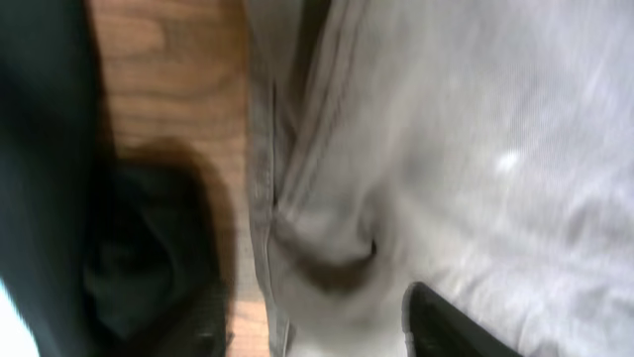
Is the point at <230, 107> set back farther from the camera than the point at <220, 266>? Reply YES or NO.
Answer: NO
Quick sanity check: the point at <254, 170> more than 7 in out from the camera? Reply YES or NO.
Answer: NO
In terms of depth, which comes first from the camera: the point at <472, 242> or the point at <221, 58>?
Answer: That would be the point at <221, 58>.
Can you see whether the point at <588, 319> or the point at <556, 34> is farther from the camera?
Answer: I think the point at <588, 319>.
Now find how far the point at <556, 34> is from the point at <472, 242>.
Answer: approx 3.5 in
